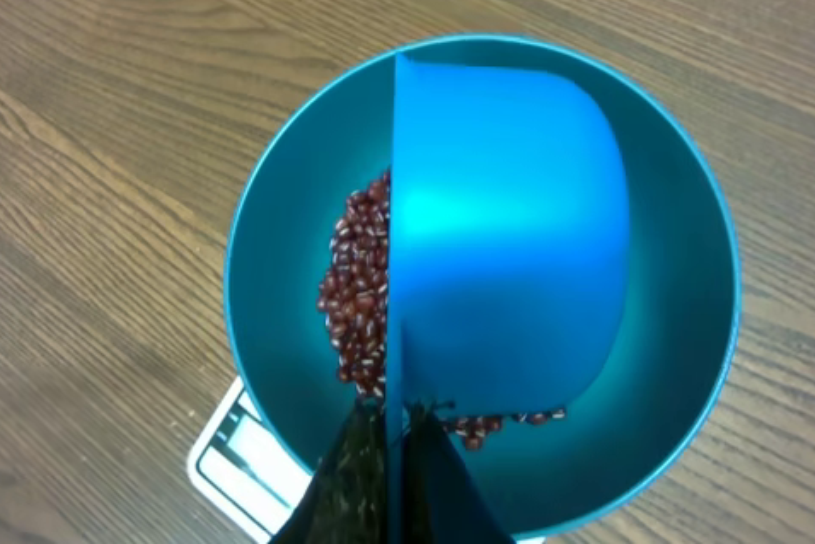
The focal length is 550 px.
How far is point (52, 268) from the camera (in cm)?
31.5
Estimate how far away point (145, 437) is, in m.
0.283
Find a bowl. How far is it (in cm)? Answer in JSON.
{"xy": [560, 469], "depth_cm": 19.3}
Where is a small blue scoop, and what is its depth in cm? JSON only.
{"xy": [510, 227], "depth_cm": 9.7}
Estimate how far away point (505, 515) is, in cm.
17.0
